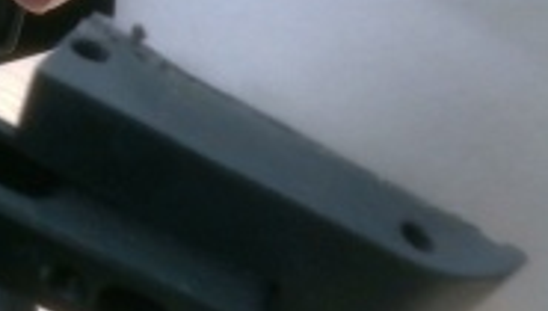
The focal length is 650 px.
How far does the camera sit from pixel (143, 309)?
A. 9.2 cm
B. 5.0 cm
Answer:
B. 5.0 cm
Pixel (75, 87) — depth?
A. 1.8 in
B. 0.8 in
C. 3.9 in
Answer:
A. 1.8 in
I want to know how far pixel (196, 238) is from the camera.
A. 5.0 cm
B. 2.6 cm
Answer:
A. 5.0 cm
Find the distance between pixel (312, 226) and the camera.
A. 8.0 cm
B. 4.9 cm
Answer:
B. 4.9 cm
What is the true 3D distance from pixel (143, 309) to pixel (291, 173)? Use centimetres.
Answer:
1.6 cm
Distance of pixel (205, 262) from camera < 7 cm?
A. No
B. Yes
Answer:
B. Yes
